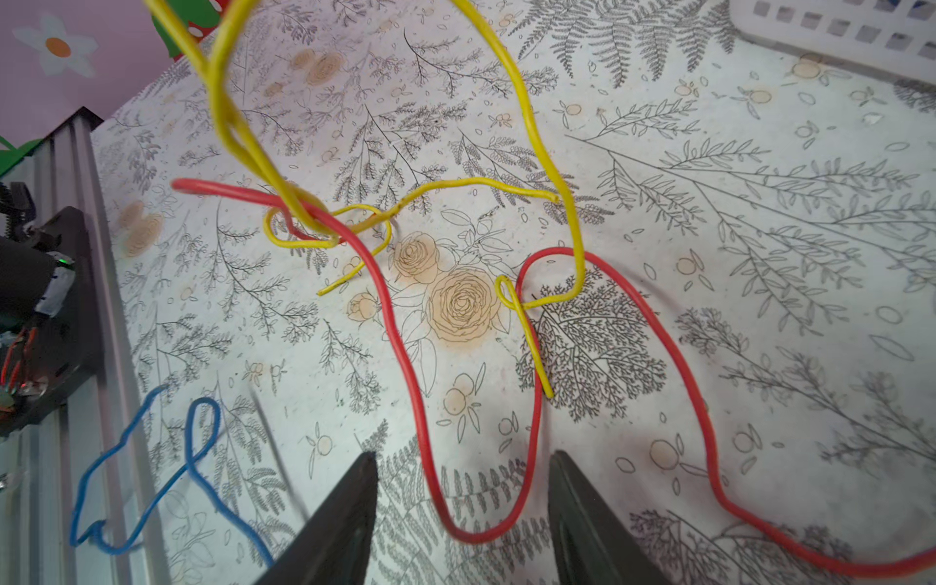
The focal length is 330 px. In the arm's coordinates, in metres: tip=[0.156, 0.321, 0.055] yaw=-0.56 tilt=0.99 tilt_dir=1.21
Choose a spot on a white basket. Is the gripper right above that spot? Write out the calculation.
White basket: at (794, 23)
Going straight down, the gripper lands at: (490, 471)
Gap right in the picture ≈ 0.157 m
Gap up in the picture ≈ 0.170 m
Picture right, in the arm's axes = (cos(yaw), sin(yaw)) = (cos(-0.56), sin(-0.56)) = (0.847, -0.531)
Picture up, in the arm's axes = (-sin(yaw), cos(yaw)) = (0.531, 0.847)
Move = gap right · picture right + gap up · picture up = 0.157 · (0.847, -0.531) + 0.170 · (0.531, 0.847) = (0.223, 0.061) m
Target = tip + move = (0.156, 0.321) + (0.223, 0.061) = (0.379, 0.382) m
Length of the move = √(0.223² + 0.061²) = 0.231 m
Lined up (within 0.02 m)? 0.231 ≥ 0.02, so no
